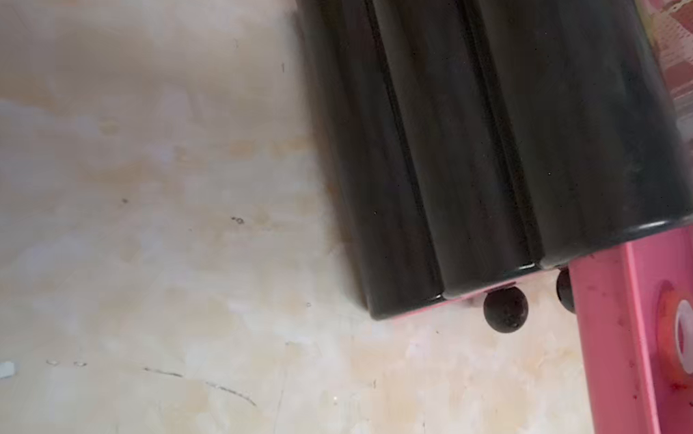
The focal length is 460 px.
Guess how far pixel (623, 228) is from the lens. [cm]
14 cm
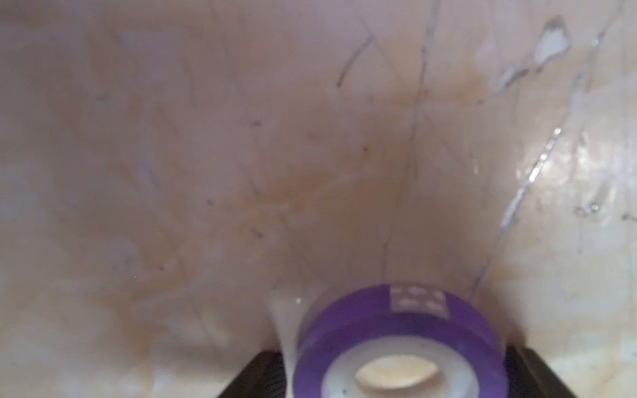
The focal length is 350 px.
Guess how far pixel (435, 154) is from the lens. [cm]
6 cm
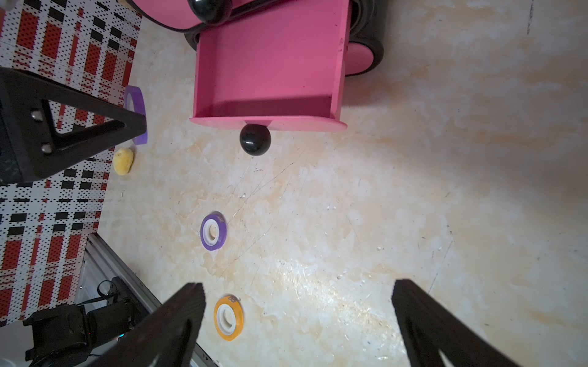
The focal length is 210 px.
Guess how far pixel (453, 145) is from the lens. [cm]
20 cm
